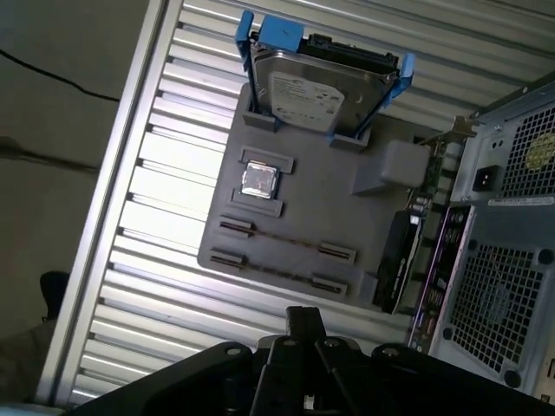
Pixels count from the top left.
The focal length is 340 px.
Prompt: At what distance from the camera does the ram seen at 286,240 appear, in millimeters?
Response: Roughly 365mm

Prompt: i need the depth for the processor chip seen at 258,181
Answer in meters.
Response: Roughly 0.355m

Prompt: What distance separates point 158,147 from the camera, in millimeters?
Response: Roughly 374mm

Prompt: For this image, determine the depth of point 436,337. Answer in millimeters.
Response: Roughly 318mm

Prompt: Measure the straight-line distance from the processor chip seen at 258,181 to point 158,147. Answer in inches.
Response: Roughly 4.7in

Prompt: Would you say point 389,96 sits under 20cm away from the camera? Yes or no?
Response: No

